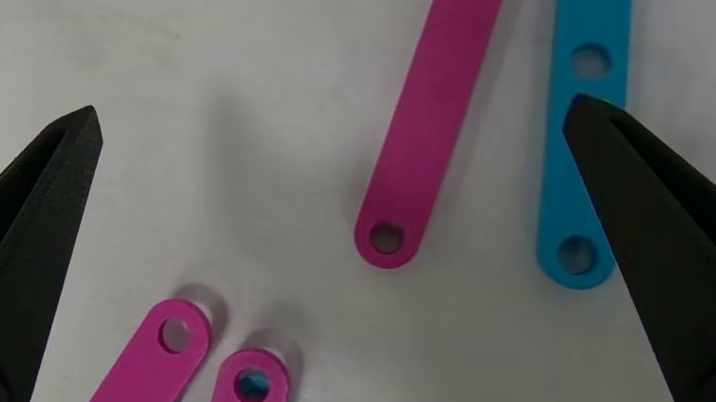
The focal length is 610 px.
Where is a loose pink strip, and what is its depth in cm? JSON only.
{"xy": [453, 44], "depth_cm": 16.3}
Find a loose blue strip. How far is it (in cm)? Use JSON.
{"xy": [588, 62], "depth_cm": 15.9}
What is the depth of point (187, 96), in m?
0.185
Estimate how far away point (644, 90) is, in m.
0.161
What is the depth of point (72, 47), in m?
0.195
